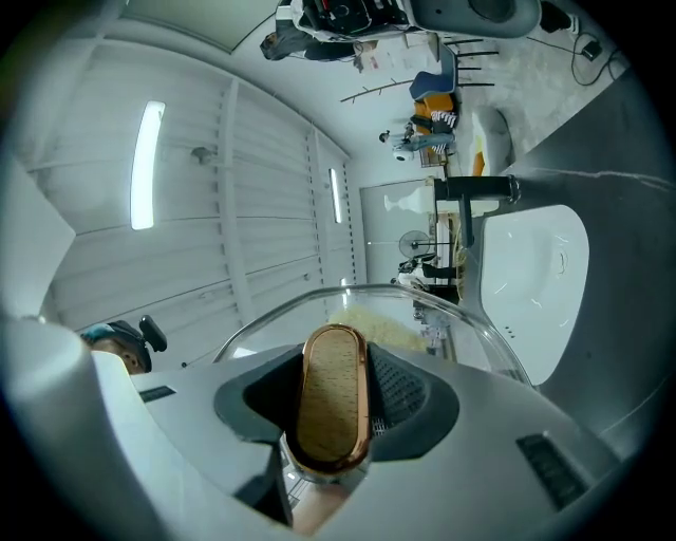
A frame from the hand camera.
Can you measure point 373,164 to point 389,174?
a: 0.39 m
b: 0.57 m
c: 0.18 m
d: 0.27 m
Answer:
b: 0.57 m
Can you measure point 207,355 to point 350,204?
a: 14.54 m
b: 8.40 m
c: 2.80 m
d: 4.85 m
Answer:
d: 4.85 m
Can you measure point 311,212 to point 397,131?
a: 1.41 m
b: 2.88 m
Answer:
b: 2.88 m
How far off is point 350,204 from whoever took this picture?
a: 4.74 m
b: 7.83 m
Answer:
a: 4.74 m
Is point 199,355 at less than 0.54 m from the camera?
a: Yes
b: No
Answer:
b: No
How far from the camera would you say point 207,355 is?
a: 0.86 m
b: 2.34 m
c: 1.42 m
Answer:
c: 1.42 m
What's the camera depth reading for point 397,131?
a: 2.98 m
b: 5.91 m
Answer:
a: 2.98 m
